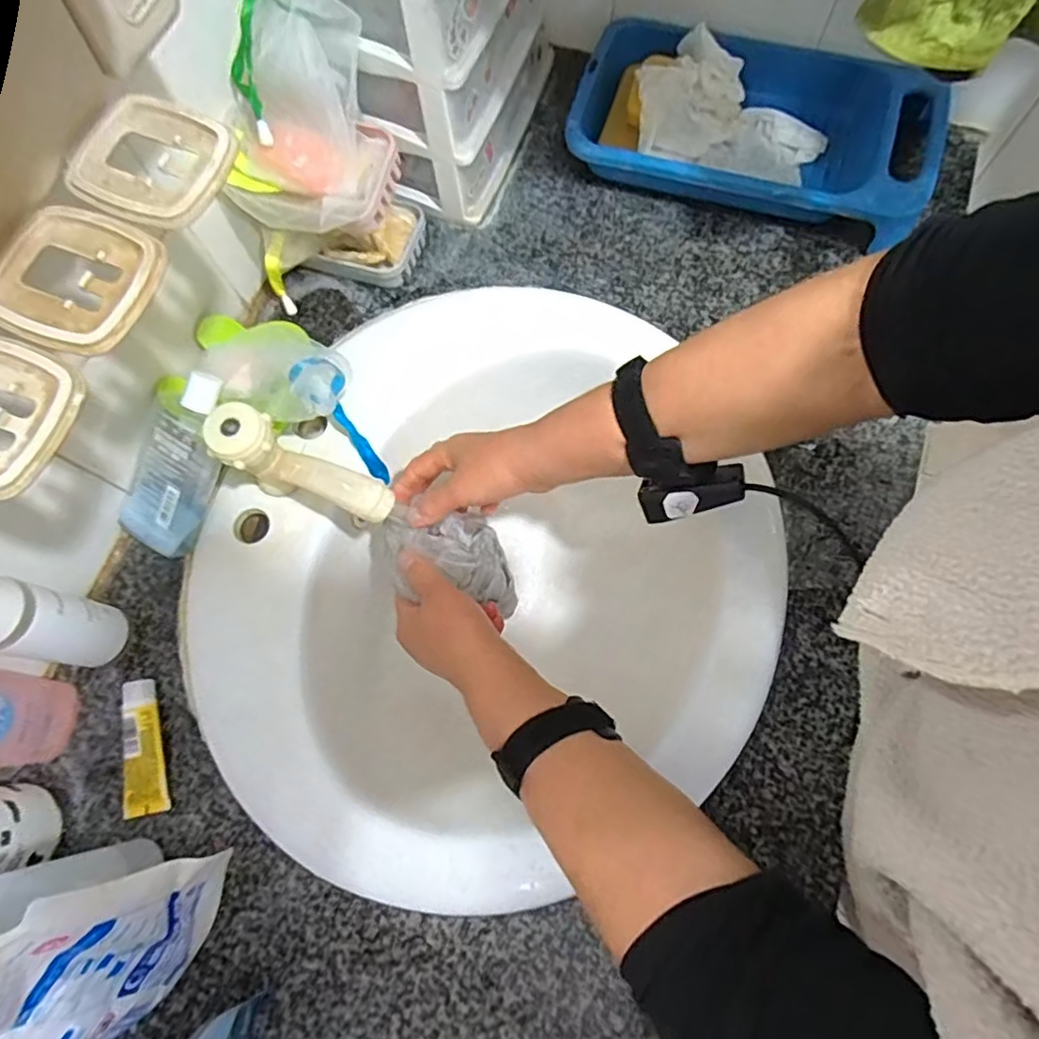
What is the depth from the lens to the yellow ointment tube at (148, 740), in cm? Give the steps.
Opposite edges: (132, 680), (147, 816)
Actual size across the view ≈ 9.9 cm
Size in the image = √((147 − 132)² + (816 − 680)²) = 137 px
Focal length ≈ 620 px
Depth = focal length × actual size ÷ size in the image = 620 × 9.9 ÷ 137 = 44.8 cm
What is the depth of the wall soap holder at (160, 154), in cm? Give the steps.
Opposite edges: (86, 134), (219, 192)
Actual size across the view ≈ 7.4 cm
Size in the image = √((219 − 86)² + (192 − 134)²) = 145 px
Depth = focal length × actual size ÷ size in the image = 620 × 7.4 ÷ 145 = 31.6 cm
